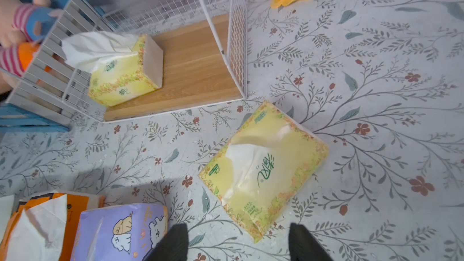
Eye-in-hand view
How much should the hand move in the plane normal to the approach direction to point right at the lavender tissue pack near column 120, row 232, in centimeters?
13.3 cm left, 10.7 cm down
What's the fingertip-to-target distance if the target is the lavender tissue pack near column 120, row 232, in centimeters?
18.9 cm
